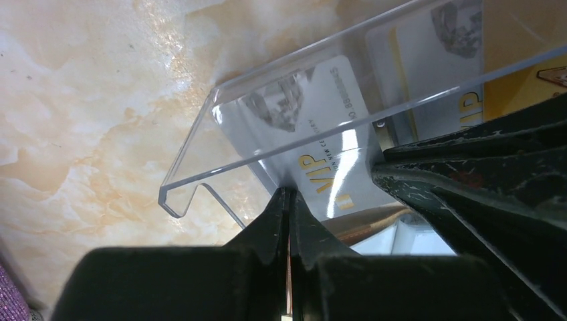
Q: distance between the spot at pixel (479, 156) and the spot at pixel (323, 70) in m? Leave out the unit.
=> 0.061
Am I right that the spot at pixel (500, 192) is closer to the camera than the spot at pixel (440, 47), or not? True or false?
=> true
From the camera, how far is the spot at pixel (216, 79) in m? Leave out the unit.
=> 0.125
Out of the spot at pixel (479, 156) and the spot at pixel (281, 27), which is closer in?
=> spot at pixel (479, 156)
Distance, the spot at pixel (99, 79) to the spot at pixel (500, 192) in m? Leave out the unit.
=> 0.151
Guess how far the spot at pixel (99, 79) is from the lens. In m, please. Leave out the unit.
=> 0.125
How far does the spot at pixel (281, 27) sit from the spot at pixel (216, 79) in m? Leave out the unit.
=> 0.036
